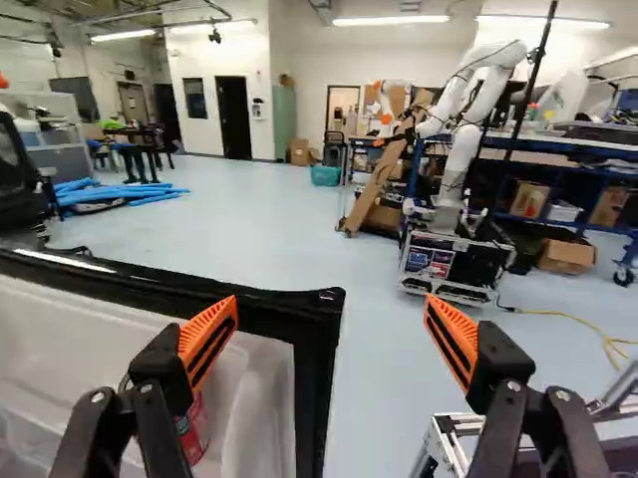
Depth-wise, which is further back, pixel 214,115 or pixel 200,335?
pixel 214,115
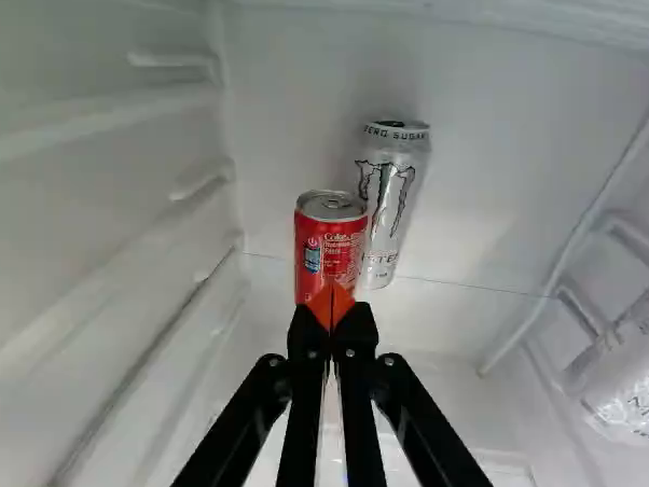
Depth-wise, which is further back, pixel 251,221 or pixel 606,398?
pixel 251,221
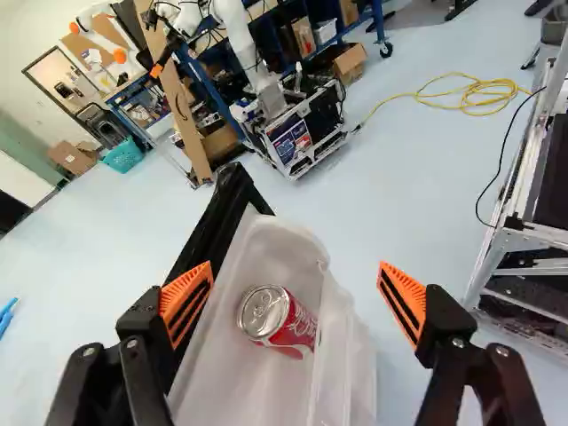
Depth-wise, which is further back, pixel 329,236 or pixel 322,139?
pixel 322,139
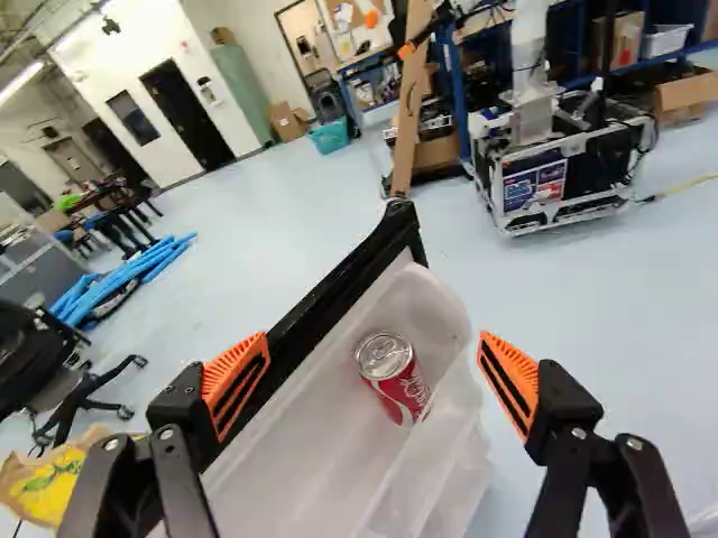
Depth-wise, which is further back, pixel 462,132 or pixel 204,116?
pixel 204,116
